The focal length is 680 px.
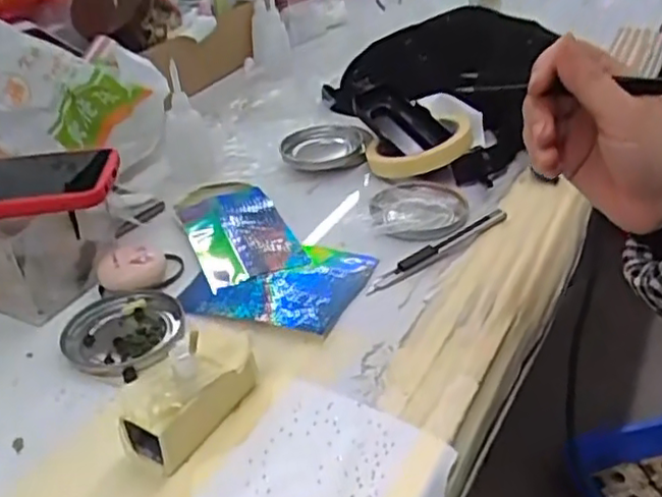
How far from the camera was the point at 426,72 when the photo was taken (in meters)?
0.722

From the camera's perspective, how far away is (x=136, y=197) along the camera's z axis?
1.968 ft

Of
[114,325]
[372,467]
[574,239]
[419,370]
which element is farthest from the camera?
[574,239]

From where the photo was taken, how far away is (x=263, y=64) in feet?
3.048

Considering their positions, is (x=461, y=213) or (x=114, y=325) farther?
(x=461, y=213)

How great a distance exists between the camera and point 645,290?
39.1 cm

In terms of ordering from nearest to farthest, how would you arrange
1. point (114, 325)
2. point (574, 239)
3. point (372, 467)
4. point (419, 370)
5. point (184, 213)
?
1. point (372, 467)
2. point (419, 370)
3. point (114, 325)
4. point (574, 239)
5. point (184, 213)

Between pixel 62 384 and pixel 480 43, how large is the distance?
55.8cm

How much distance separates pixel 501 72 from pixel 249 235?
380 millimetres

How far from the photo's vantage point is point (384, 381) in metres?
0.407

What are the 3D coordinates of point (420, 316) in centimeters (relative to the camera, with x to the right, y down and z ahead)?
(6.0, 4.6, 45.6)

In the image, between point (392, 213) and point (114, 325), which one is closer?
point (114, 325)

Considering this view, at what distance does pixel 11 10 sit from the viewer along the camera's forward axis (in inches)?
31.58

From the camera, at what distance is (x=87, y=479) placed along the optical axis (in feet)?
1.193

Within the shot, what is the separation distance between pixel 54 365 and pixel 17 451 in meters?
0.067

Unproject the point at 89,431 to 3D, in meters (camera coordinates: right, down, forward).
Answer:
(-0.139, 0.105, 0.389)

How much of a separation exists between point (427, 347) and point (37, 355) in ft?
0.840

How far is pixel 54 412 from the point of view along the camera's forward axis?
406 mm

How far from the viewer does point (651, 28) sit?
93.2 centimetres

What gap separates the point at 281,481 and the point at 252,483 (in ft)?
0.050

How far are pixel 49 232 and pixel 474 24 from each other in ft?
1.633

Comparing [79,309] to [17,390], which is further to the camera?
[79,309]

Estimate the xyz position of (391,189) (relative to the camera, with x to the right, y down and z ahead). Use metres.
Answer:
(0.053, -0.051, 0.591)
